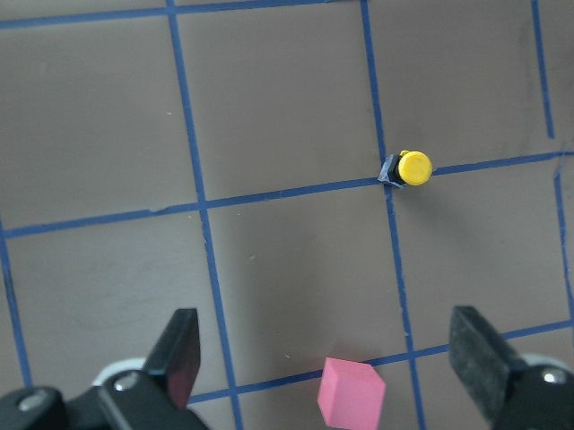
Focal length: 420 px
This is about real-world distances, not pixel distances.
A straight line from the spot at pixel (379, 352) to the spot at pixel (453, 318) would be 440 mm long.
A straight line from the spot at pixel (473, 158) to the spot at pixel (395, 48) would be 177 mm long.
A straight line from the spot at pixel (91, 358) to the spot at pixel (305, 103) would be 410 mm long.
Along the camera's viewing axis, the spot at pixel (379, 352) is 552 mm out.
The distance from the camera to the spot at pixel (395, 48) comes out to 541 mm.
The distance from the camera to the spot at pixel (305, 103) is 529 mm.
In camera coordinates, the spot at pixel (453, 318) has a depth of 142 mm.
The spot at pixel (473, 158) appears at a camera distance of 560 mm.
